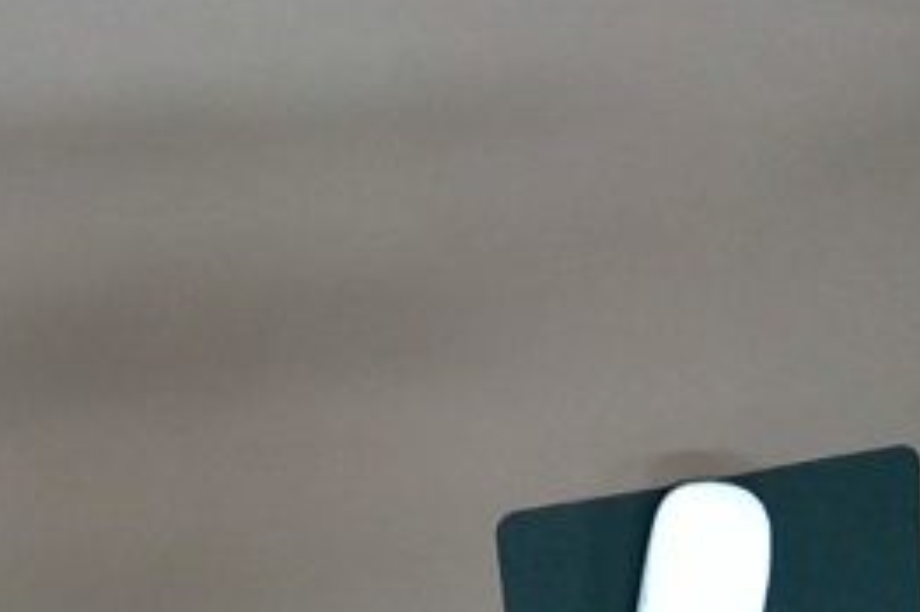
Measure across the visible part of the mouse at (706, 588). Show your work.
Physical size ≈ 6.3 cm
Edges: (641, 579), (769, 597)
Size in the image = √((769 - 641)² + (597 - 579)²) = 129 px
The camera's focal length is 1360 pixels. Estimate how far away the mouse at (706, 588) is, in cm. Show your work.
Depth = focal length × physical size / size in the image = 1360 × 6.3 / 129 = 66.4 cm
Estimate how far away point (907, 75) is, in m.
0.599
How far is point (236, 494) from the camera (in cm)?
62.8
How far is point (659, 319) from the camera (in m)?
0.620
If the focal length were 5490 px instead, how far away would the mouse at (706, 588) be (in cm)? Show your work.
Depth = focal length × physical size / size in the image = 5490 × 6.3 / 129 = 268.1 cm
